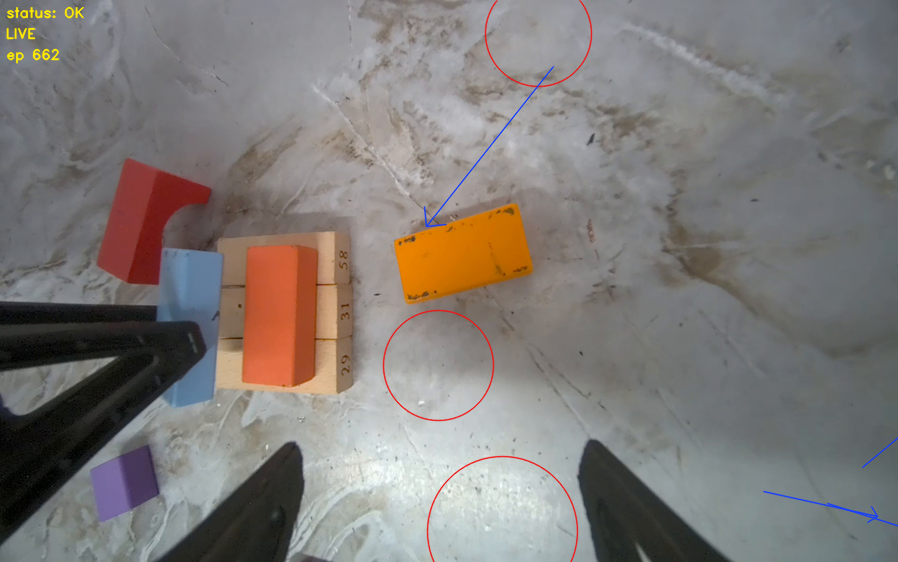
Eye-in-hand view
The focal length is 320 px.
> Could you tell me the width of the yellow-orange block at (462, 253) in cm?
2.9 centimetres
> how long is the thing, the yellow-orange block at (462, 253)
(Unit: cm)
5.7 centimetres
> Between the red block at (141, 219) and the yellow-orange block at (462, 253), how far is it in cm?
17.5 centimetres
